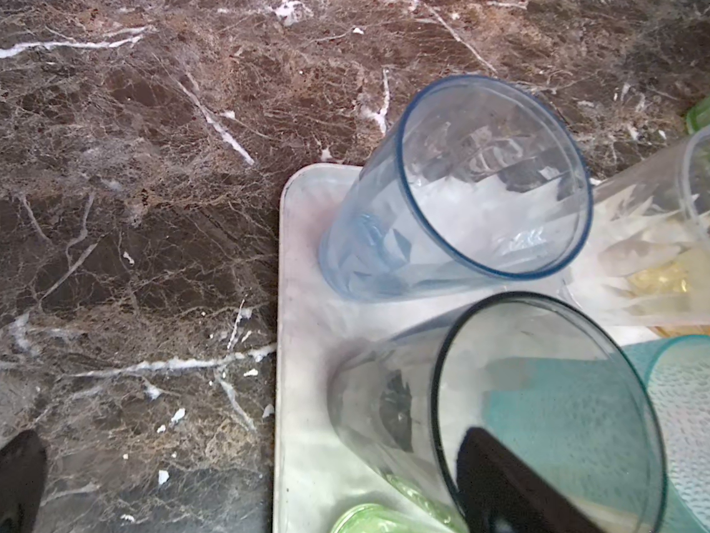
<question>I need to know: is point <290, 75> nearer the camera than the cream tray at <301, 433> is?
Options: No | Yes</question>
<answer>No</answer>
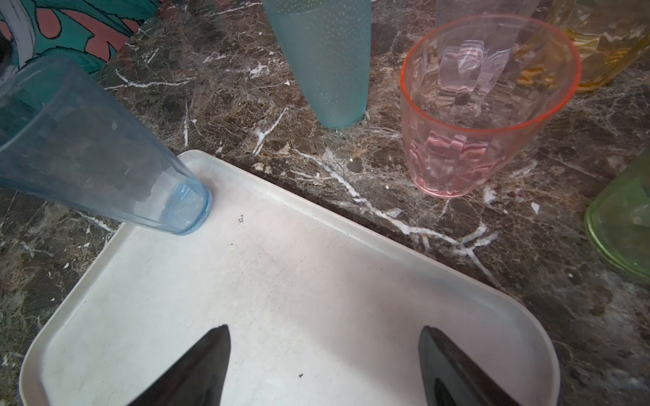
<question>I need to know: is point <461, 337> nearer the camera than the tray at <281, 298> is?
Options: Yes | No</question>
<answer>Yes</answer>
